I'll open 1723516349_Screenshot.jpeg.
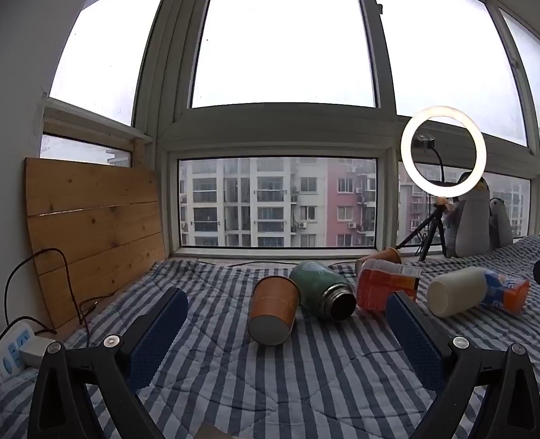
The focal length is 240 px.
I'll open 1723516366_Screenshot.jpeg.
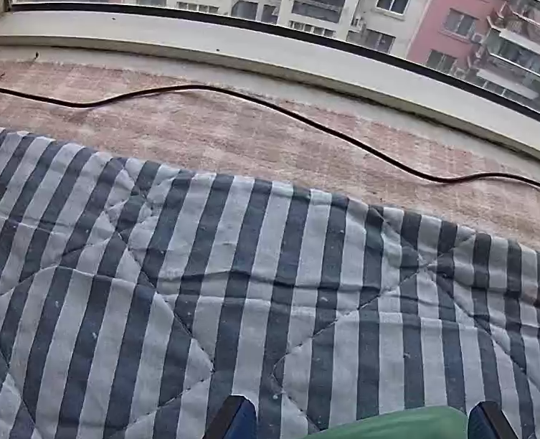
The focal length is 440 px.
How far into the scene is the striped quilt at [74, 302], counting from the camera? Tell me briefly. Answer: It's 19.3 cm away.
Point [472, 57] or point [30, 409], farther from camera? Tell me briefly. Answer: My answer is point [472, 57].
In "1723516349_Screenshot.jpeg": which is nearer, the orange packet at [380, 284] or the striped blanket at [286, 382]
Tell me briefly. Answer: The striped blanket.
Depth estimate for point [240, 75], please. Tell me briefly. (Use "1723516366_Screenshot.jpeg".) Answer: It's 34.2 cm away.
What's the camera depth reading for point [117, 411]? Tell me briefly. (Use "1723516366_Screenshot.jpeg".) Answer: That's 16.7 cm.
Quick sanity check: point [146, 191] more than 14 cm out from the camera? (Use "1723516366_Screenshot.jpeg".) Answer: Yes.
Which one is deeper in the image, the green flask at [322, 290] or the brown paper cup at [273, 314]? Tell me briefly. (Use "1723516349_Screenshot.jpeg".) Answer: The green flask is further away.
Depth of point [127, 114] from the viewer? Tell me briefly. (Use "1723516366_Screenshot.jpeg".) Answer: Roughly 30.5 cm from the viewpoint.
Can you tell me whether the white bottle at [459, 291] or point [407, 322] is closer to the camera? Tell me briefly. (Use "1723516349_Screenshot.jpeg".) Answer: It looks like point [407, 322] is nearer.
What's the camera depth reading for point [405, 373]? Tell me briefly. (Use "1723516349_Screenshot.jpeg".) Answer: Roughly 19.4 cm from the viewpoint.
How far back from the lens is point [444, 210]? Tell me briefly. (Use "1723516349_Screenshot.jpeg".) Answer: 57.4 cm from the camera.
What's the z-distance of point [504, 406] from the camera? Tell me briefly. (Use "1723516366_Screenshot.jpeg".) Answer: That's 18.3 cm.
